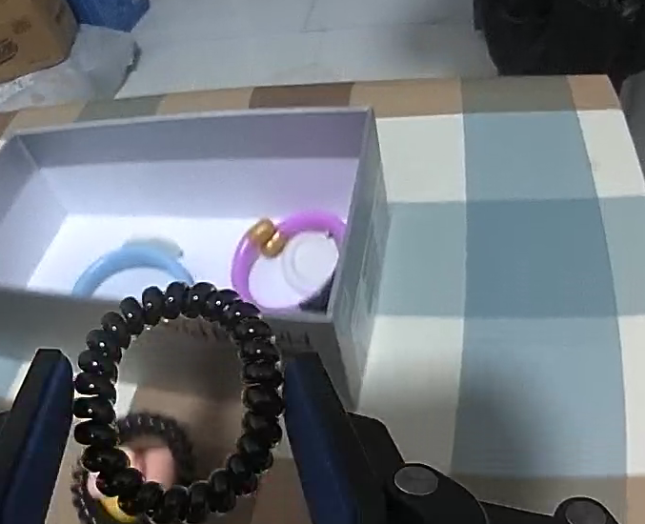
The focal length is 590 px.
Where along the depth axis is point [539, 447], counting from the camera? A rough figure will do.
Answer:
Estimated at 19 cm.
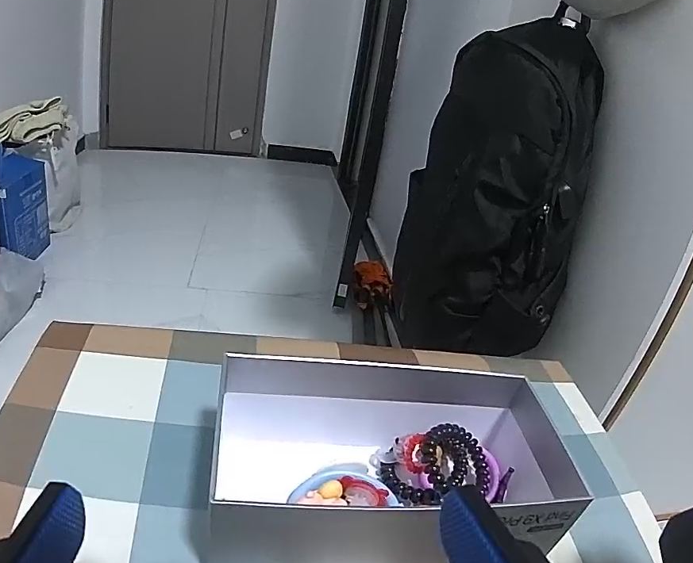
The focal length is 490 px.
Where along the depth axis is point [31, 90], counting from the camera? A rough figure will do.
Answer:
Estimated at 150 cm.
